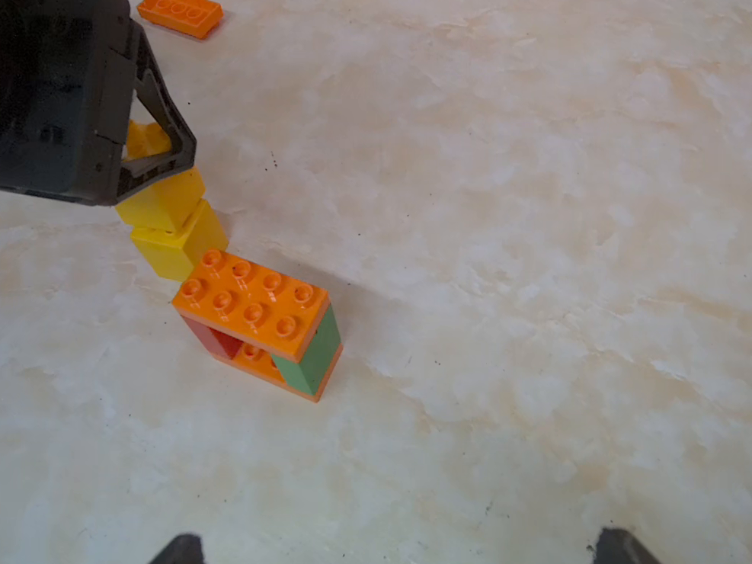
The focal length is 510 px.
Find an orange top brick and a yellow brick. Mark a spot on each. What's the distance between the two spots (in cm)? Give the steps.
Orange top brick: pixel (174, 10), depth: about 42.8 cm
Yellow brick: pixel (174, 251), depth: about 25.6 cm
Gap in the image plane: about 20.9 cm
Depth gap = 42.8 - 25.6 = 17.2 cm
Total distance = sqrt(gap in the image plane^2 + depth gap^2) = sqrt(20.9^2 + 17.2^2) = 27.1 cm
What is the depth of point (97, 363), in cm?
28.0
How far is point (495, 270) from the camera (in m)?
0.30
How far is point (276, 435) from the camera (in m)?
0.26
